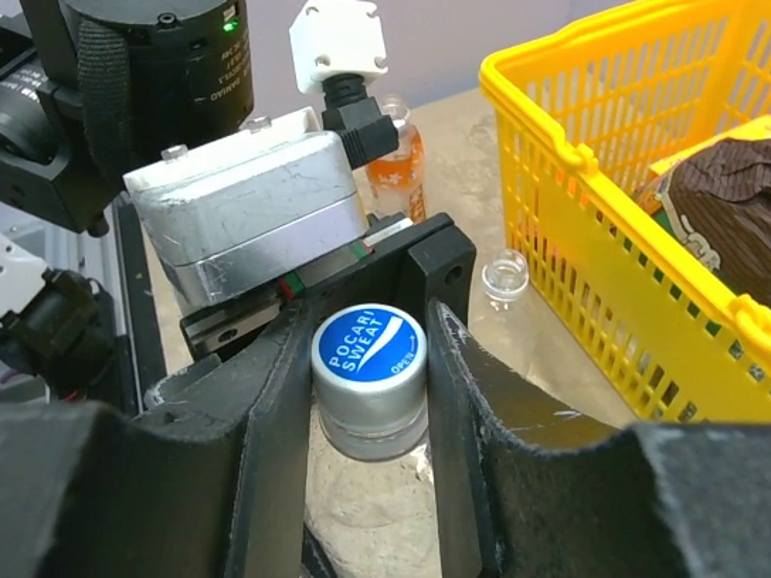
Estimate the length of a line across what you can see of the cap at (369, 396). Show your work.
Physical size ≈ 3.6 cm
Endpoints: (369, 305), (369, 459)
Size in pixels = 459 − 305 = 154 px
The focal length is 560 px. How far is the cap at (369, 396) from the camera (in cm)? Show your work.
Depth = focal length × physical size ÷ size in pixels = 560 × 3.6 ÷ 154 = 13.1 cm
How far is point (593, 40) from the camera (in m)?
0.498
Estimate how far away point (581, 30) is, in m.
0.495
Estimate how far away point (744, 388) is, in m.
0.333
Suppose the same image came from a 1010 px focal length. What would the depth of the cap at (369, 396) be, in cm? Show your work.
Depth = focal length × physical size ÷ size in pixels = 1010 × 3.6 ÷ 154 = 23.6 cm
